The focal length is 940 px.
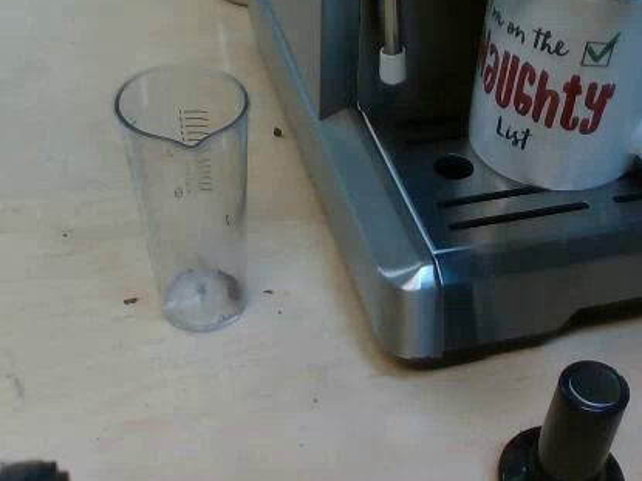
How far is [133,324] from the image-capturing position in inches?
17.01

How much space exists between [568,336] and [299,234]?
14.3cm

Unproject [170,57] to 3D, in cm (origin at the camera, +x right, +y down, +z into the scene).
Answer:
(-9.3, -11.3, 59.9)

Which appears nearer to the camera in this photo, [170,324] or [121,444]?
[121,444]

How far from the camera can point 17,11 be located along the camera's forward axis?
635mm

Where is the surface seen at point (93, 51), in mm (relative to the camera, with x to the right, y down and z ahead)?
(-142, -117, 601)

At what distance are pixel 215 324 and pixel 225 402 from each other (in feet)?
0.142

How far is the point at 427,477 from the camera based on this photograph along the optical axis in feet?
1.225

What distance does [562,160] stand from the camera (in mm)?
409

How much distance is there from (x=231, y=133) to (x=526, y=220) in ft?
0.443

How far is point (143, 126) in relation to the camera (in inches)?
15.08

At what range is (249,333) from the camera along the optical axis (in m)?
0.429

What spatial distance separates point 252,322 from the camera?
43.4 cm

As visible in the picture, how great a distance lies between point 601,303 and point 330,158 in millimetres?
141

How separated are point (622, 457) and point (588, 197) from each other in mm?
115

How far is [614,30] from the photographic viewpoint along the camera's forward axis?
0.366 meters

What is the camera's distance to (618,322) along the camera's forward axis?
439 millimetres

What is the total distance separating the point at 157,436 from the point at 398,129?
18.4cm

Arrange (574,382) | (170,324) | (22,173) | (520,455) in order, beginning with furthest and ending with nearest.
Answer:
(22,173) → (170,324) → (520,455) → (574,382)

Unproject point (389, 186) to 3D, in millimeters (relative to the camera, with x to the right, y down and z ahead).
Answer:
(31, -24, 425)

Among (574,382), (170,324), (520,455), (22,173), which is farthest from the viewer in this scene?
(22,173)

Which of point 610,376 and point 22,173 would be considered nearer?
point 610,376

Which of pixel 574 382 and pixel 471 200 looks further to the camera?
pixel 471 200
